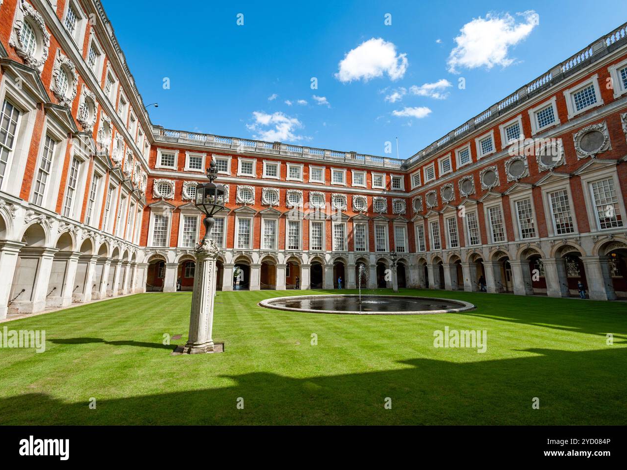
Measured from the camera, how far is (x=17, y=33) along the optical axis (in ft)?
35.4

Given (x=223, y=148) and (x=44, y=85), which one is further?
(x=223, y=148)

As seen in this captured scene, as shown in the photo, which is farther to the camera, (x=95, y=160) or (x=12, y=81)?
(x=95, y=160)

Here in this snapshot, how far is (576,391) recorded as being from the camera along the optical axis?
14.9ft

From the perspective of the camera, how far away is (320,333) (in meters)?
8.88

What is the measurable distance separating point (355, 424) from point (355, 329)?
6.02 meters

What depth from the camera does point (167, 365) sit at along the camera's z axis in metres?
5.74

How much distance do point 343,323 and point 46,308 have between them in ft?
49.2

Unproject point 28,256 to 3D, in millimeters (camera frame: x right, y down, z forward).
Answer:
(-12947, 954, 12770)

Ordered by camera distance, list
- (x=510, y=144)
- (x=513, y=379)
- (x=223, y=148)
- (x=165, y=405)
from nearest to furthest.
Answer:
(x=165, y=405) < (x=513, y=379) < (x=510, y=144) < (x=223, y=148)

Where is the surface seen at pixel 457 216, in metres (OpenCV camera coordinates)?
(15.55, -1.99, 30.15)

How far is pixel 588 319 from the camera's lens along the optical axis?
11.3 meters

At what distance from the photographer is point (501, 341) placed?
25.7 ft

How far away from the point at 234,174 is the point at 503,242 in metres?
28.4

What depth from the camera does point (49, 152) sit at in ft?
44.6

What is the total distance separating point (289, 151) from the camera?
3472 cm

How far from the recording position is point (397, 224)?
121ft

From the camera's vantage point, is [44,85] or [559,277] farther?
[559,277]

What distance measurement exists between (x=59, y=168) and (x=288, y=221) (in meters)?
21.8

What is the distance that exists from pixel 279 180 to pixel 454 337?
28536mm

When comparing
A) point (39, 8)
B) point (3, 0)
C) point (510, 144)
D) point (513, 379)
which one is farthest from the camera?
point (510, 144)

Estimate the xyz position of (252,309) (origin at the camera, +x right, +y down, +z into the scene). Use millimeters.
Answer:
(-3200, 3913, 14666)

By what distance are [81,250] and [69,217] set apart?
326 centimetres
